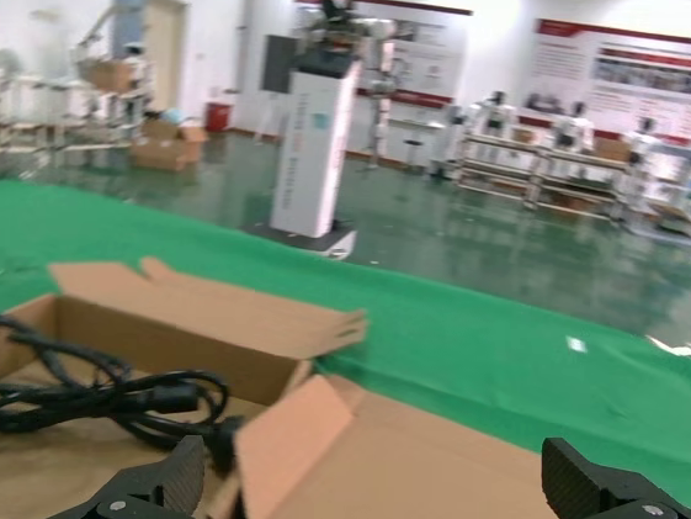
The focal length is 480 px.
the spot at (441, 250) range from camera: 3.71 meters
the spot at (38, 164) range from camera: 4.16 meters
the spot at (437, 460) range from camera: 0.38 meters
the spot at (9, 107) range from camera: 4.20 meters
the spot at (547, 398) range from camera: 0.51 meters
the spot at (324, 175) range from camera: 2.53 meters
